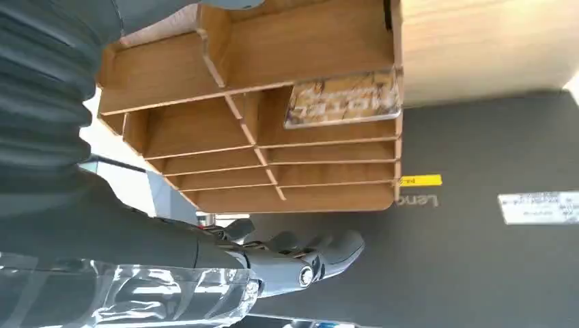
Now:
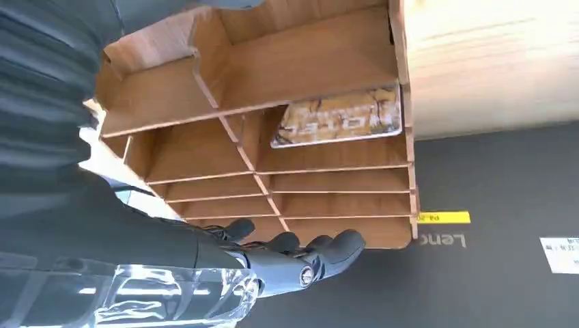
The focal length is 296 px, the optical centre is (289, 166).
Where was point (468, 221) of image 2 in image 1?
[439, 183]
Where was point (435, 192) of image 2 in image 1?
[413, 157]
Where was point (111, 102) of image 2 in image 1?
[106, 79]
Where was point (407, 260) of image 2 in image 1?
[389, 218]
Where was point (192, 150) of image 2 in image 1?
[190, 125]
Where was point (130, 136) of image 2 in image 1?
[127, 113]
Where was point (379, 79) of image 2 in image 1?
[377, 64]
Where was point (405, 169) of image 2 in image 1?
[393, 141]
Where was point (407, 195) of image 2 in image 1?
[392, 163]
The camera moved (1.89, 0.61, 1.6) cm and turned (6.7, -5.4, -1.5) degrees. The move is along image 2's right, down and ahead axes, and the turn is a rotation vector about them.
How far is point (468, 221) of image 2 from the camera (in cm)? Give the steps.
In image 1: (439, 183)
Lens distortion: small
Corrected for the turn = (439, 183) rotated by (-6.7, 5.4, 1.5) degrees = (478, 225)
Shift in x = 478 - 468 = 10 px
Pixels from centre = 478 - 289 = 189 px
Depth = (focal length * move right - pixels from centre * move ahead) / shift = (296 * 1.89 - 189 * 1.6) / 10 = (559.44 - 302.4) / 10 = 257.04 / 10 = 25.7 cm
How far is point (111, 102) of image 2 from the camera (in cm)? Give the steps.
In image 1: (106, 79)
Lens distortion: small
Corrected for the turn = (106, 79) rotated by (-6.7, 5.4, 1.5) degrees = (148, 115)
Shift in x = 148 - 111 = 37 px
Pixels from centre = 148 - 289 = -141 px
Depth = (focal length * move right - pixels from centre * move ahead) / shift = (296 * 1.89 - (-141) * 1.6) / 37 = (559.44 - (-225.6)) / 37 = 785.04 / 37 = 21.2 cm
